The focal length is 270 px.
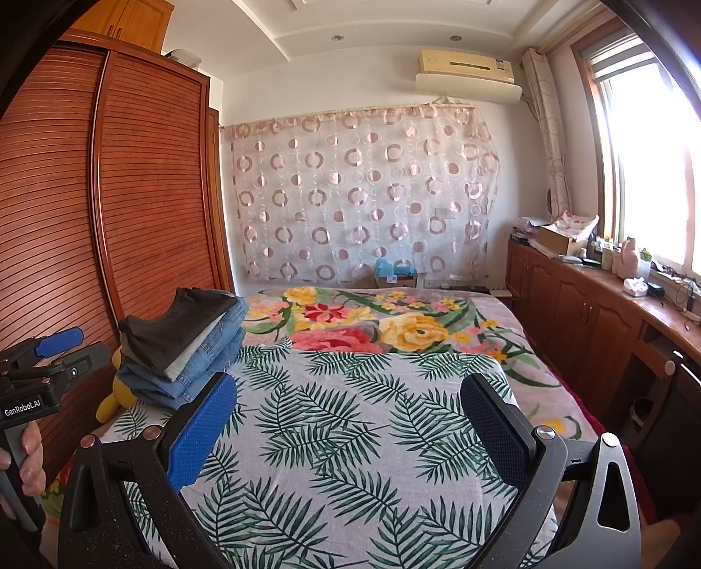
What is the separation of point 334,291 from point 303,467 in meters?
1.292

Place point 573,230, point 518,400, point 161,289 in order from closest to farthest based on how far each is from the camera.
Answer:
1. point 518,400
2. point 161,289
3. point 573,230

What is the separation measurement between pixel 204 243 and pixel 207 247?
27 millimetres

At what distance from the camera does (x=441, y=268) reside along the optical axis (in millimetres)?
2081

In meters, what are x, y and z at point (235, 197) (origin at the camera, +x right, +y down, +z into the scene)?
(-0.995, -0.918, 2.137)

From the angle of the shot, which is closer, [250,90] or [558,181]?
[558,181]

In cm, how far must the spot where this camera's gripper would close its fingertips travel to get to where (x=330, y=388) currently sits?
33.6

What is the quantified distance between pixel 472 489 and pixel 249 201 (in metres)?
2.393

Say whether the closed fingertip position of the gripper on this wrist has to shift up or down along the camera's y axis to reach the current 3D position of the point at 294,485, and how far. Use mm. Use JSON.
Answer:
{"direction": "down", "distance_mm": 186}

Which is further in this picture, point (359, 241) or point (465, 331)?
point (359, 241)

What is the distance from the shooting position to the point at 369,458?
0.310 m

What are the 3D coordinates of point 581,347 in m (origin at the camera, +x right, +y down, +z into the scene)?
(1.211, 0.240, 1.019)

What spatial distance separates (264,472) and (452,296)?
4.407ft

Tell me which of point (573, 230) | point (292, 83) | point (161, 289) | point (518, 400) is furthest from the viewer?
point (292, 83)

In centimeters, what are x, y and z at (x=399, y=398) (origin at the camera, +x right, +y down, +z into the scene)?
(8.2, 15.4, 41.2)

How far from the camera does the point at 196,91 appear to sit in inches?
37.30

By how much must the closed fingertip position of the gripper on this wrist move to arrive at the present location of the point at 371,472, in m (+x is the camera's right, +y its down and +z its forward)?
(0.027, 0.174, 0.159)

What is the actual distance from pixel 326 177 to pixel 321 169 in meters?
0.080

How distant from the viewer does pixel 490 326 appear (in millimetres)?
1107

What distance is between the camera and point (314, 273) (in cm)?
227.4

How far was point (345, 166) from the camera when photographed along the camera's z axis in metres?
1.925

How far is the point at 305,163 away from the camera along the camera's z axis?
6.408 ft

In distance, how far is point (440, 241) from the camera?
2.011 metres

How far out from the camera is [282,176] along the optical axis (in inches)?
79.32

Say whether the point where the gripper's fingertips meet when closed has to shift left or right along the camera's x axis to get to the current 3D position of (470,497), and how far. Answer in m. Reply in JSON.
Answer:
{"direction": "right", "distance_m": 0.140}

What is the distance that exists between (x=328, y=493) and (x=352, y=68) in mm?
2501

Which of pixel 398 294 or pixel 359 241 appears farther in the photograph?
pixel 359 241
